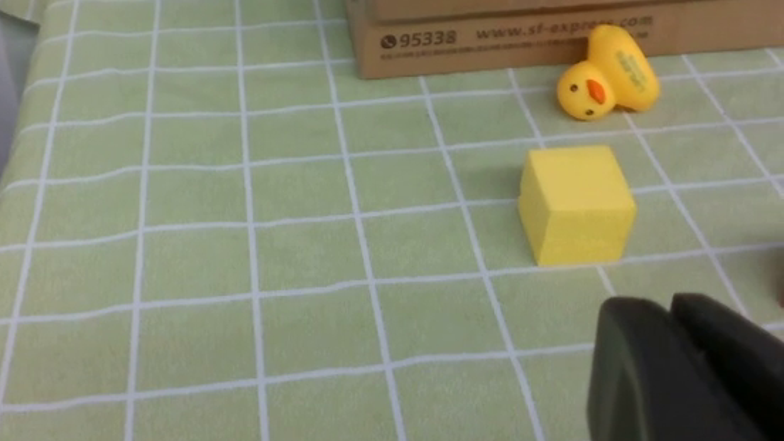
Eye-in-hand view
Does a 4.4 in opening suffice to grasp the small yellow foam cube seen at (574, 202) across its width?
yes
